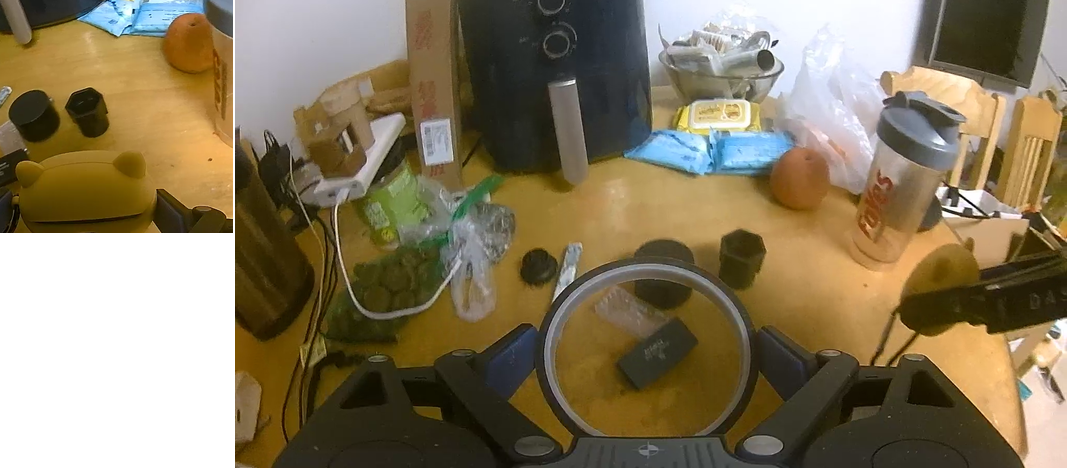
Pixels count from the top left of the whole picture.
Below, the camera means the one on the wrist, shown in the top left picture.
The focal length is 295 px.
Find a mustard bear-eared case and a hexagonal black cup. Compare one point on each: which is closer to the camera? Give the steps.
Mustard bear-eared case: pixel (82, 192), depth ≈ 11.2 cm
Hexagonal black cup: pixel (88, 111), depth ≈ 34.6 cm
Depths: 11.2 < 34.6
Closer to the camera: mustard bear-eared case
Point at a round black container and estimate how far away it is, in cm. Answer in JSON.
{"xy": [34, 114], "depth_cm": 35.8}
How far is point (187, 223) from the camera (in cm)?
9.5
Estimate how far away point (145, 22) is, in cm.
42.6
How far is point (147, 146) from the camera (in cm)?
33.1
